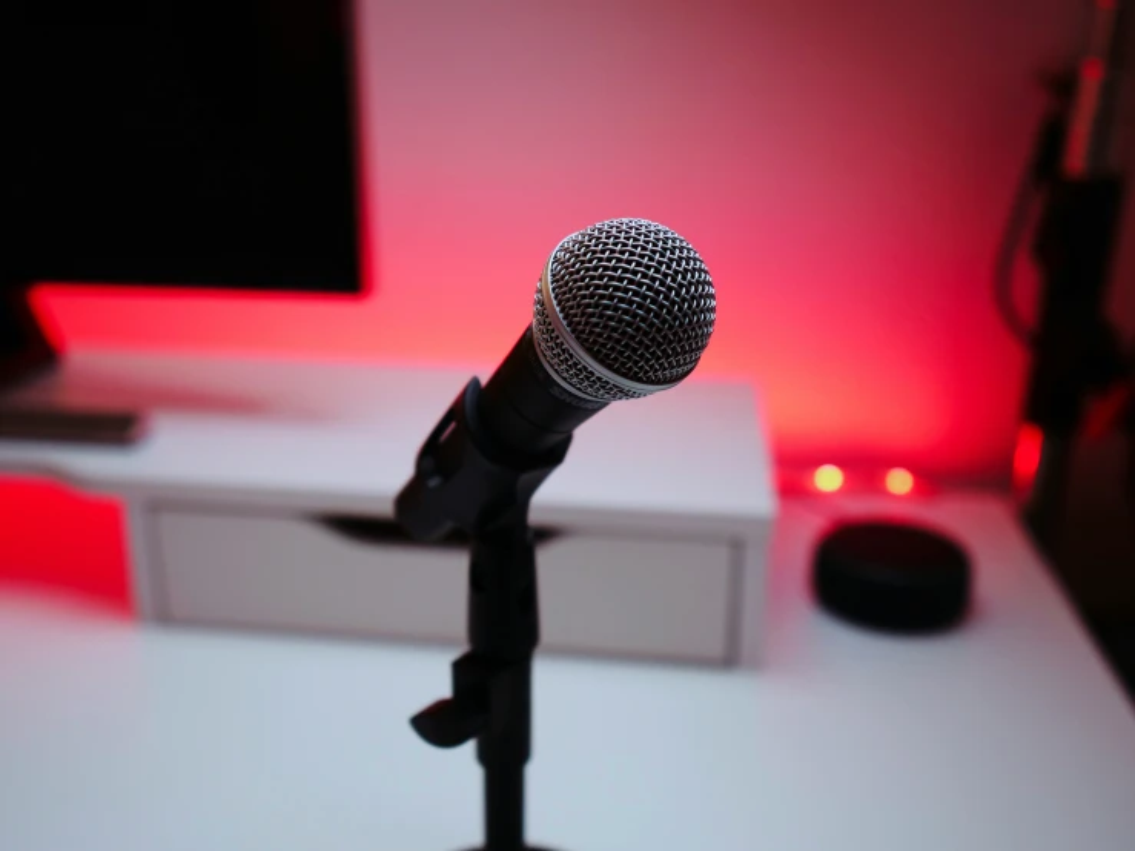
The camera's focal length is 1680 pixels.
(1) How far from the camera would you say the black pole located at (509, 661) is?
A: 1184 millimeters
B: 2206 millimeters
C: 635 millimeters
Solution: C
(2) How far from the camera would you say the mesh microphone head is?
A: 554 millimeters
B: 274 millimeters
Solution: A
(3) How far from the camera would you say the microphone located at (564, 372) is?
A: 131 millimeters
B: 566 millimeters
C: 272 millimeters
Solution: B
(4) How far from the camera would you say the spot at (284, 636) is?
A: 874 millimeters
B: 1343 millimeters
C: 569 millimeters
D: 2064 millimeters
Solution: A
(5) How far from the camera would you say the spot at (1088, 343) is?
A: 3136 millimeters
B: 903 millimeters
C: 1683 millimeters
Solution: B
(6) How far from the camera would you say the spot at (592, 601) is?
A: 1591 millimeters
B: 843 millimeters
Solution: B
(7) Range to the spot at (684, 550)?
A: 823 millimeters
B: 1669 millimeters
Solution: A
